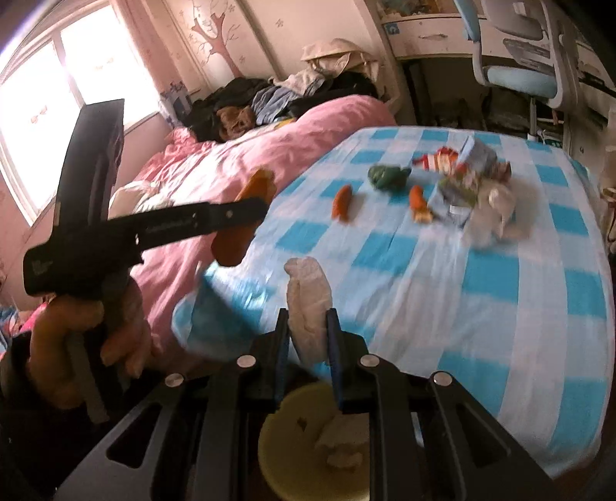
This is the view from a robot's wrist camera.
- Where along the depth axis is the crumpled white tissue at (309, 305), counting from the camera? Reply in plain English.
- It's 12.0 cm away.
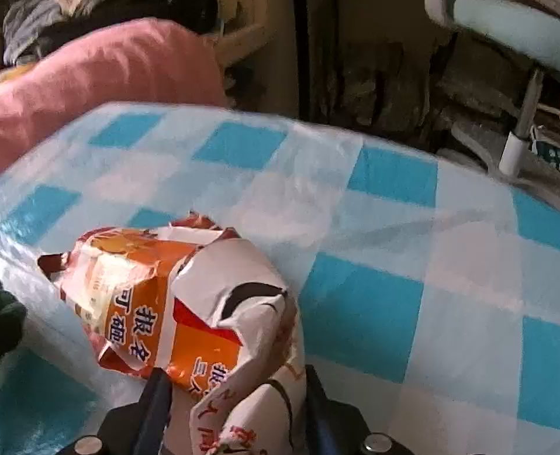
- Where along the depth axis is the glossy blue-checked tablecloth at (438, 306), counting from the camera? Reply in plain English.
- It's 15.2 cm away.
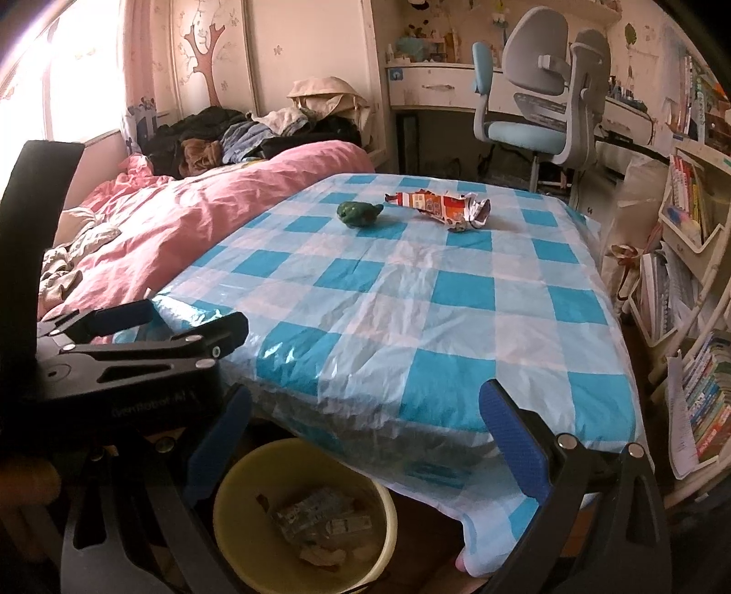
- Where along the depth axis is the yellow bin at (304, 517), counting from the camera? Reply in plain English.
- It's 34.6 cm away.
